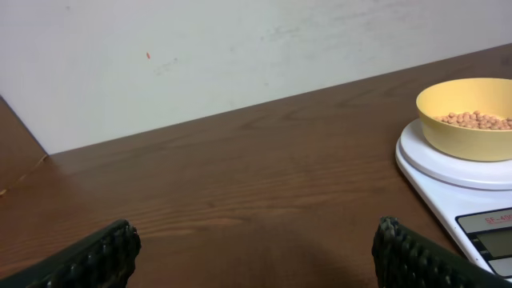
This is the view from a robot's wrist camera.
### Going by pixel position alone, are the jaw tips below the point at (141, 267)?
No.

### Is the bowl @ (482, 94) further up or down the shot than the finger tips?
In the shot, the bowl @ (482, 94) appears further up.

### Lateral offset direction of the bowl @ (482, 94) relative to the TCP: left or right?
The bowl @ (482, 94)? right.

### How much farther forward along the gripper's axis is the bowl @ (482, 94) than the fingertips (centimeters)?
About 23.0 centimeters along the axis.

